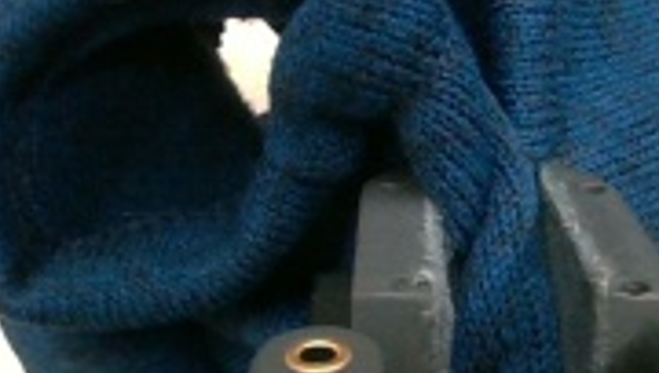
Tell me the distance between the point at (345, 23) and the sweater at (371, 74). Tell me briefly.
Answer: The straight-line distance between the point at (345, 23) and the sweater at (371, 74) is 0.6 centimeters.
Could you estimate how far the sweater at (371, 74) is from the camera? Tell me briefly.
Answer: Looking through the camera, the sweater at (371, 74) is about 8.9 centimeters away.
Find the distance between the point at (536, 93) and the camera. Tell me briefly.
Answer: The point at (536, 93) appears at a camera distance of 9.9 centimeters.
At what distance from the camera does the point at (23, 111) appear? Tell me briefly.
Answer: In this image, the depth of the point at (23, 111) is roughly 10.4 centimeters.
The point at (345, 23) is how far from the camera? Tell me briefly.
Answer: The point at (345, 23) appears at a camera distance of 8.8 centimeters.
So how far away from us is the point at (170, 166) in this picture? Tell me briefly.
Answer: From the lens, the point at (170, 166) is about 11.9 centimeters away.
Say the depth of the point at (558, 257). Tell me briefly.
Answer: The z-distance from the camera to the point at (558, 257) is 8.7 centimeters.
